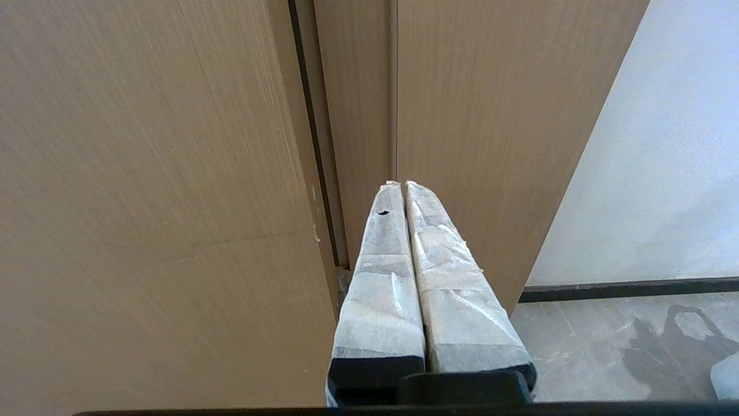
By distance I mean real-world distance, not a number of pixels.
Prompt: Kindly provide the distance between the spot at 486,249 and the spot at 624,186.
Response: ~33.9 cm

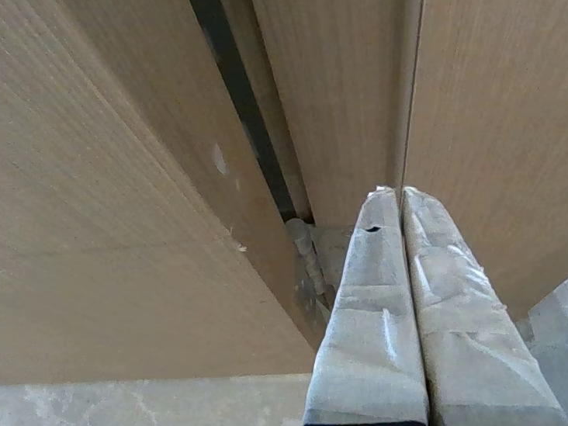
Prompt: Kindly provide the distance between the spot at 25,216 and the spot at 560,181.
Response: ~26.8 cm

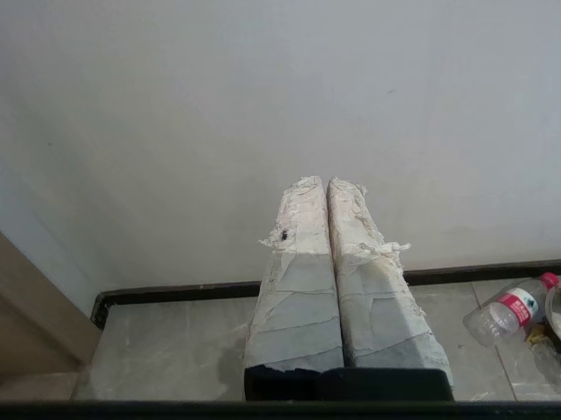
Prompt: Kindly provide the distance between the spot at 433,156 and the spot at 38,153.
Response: ~60.0 cm

